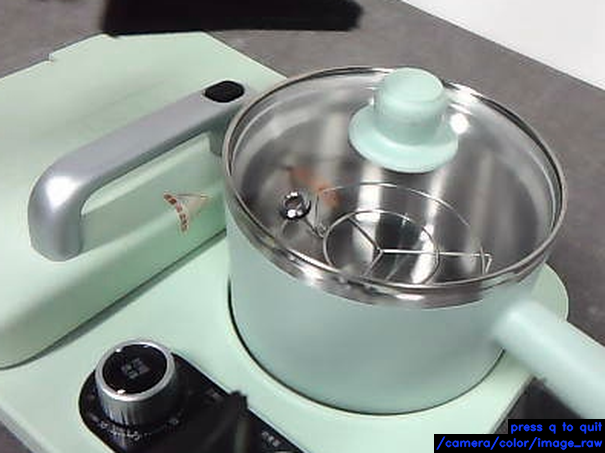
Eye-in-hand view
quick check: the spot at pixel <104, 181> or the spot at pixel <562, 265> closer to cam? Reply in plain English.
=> the spot at pixel <104, 181>
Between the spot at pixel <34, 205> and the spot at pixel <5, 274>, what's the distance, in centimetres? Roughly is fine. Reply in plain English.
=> Around 3cm.
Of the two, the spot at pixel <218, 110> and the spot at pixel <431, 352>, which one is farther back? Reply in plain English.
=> The spot at pixel <218, 110> is deeper.
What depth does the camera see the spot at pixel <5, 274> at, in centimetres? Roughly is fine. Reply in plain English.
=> The depth is 33cm.
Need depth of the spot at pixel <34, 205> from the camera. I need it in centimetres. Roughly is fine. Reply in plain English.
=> Maybe 33cm.
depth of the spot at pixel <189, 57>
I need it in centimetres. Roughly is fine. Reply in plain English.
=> The spot at pixel <189, 57> sits about 48cm away.
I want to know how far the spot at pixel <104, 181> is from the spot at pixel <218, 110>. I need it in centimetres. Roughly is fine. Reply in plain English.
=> I get 7cm.
